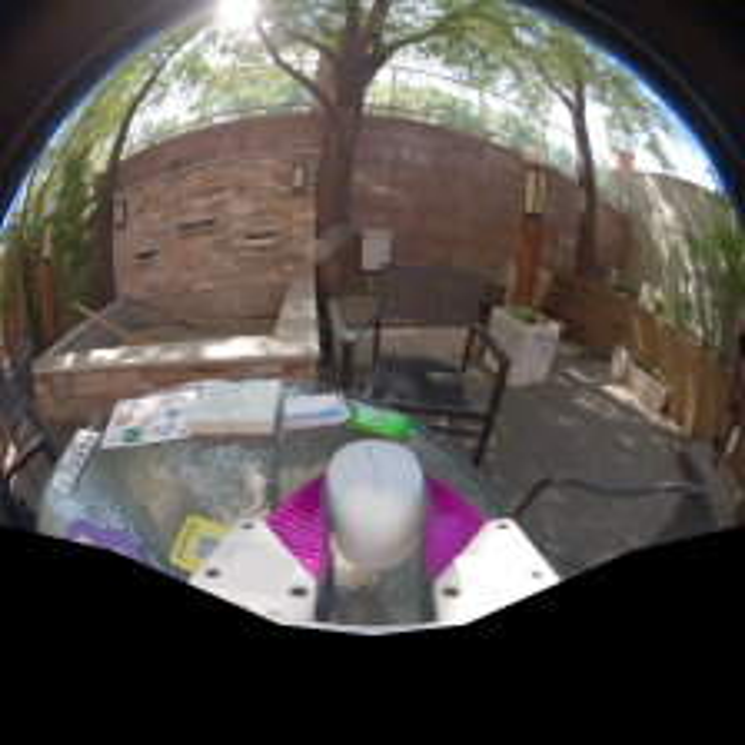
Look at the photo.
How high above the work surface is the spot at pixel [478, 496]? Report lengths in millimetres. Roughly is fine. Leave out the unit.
0
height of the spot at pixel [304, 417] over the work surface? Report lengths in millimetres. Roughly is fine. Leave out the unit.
17
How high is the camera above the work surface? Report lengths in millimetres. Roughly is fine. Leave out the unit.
309
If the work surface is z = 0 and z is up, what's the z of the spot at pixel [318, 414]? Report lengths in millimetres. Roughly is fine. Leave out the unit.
18
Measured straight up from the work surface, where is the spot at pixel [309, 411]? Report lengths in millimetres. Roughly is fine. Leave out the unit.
20
